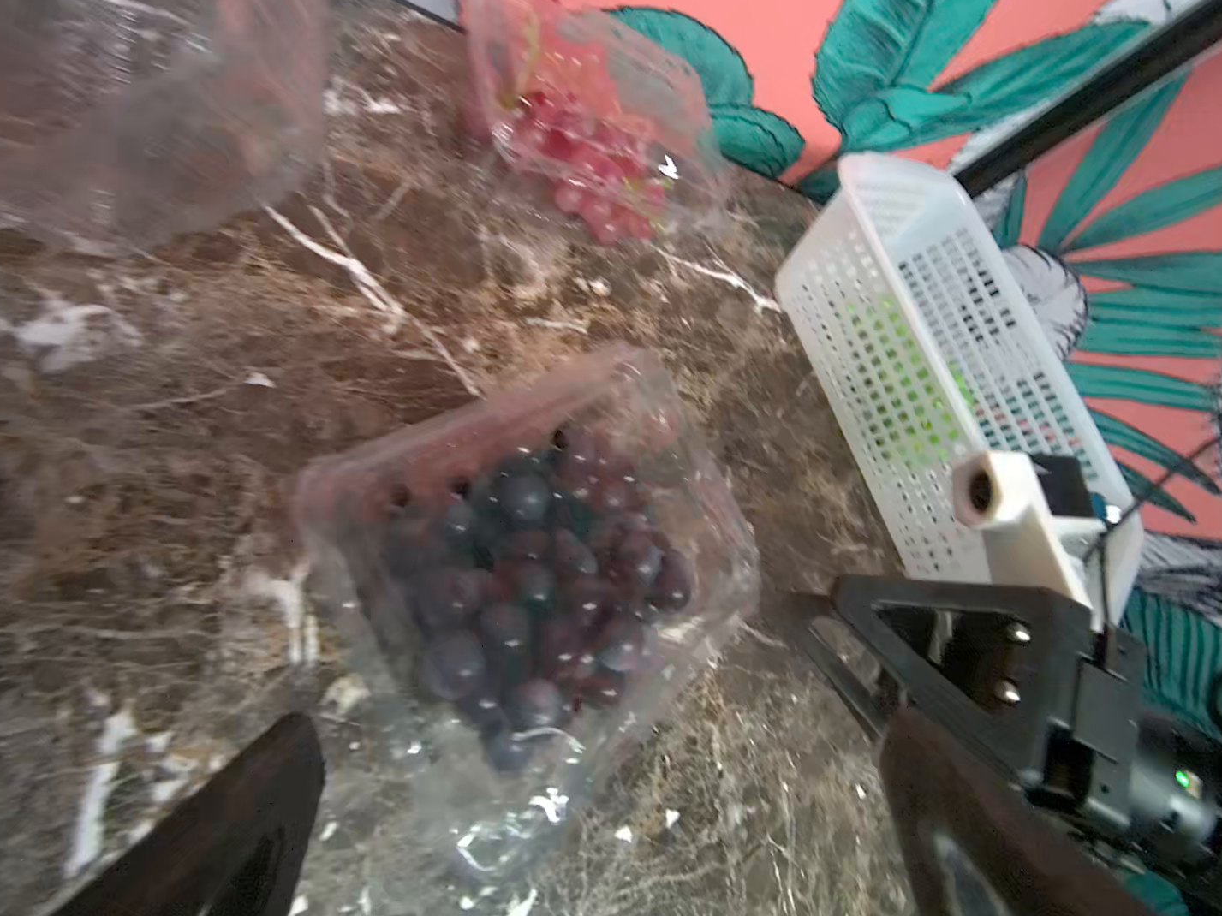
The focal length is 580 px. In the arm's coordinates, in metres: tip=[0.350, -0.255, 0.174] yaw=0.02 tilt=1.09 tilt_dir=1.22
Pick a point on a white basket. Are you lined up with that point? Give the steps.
White basket: pixel (938, 367)
Spot straight below the gripper: (344, 749)
Gap right in the picture ≈ 0.299 m
Gap up in the picture ≈ 0.201 m
Picture right, in the arm's axes = (cos(yaw), sin(yaw)) = (cos(0.02), sin(0.02)) = (1.000, 0.020)
Picture up, in the arm's axes = (-sin(yaw), cos(yaw)) = (-0.020, 1.000)
Move = gap right · picture right + gap up · picture up = 0.299 · (1.000, 0.020) + 0.201 · (-0.020, 1.000) = (0.295, 0.207) m
Target = tip + move = (0.350, -0.255) + (0.295, 0.207) = (0.645, -0.048) m
Length of the move = √(0.295² + 0.207²) = 0.360 m
Lined up (within 0.02 m)? 0.360 ≥ 0.02, so no
